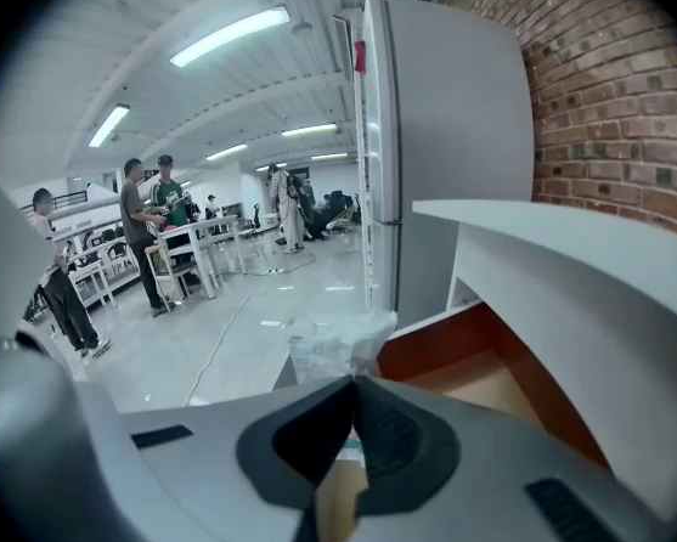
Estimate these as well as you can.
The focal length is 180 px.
Tell me the distance from the viewpoint to the surface at 337,261. Measure in inches.
I'd estimate 98.3 inches.
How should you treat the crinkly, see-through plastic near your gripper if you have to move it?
Pinch it gently and avoid tearing it.
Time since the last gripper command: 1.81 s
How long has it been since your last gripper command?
It has been 1.81 seconds since my last gripper command.
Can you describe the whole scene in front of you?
I'm in a bright indoor room with a shiny pale floor, long ceiling lights and a brick wall on the right. Several people are standing in the background near white tables, and a tall grey cabinet-like appliance stands beside an open drawer close to me. My dark gripper fingers are at the bottom of the view.
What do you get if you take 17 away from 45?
28
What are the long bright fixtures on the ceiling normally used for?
They are used to light up the room.
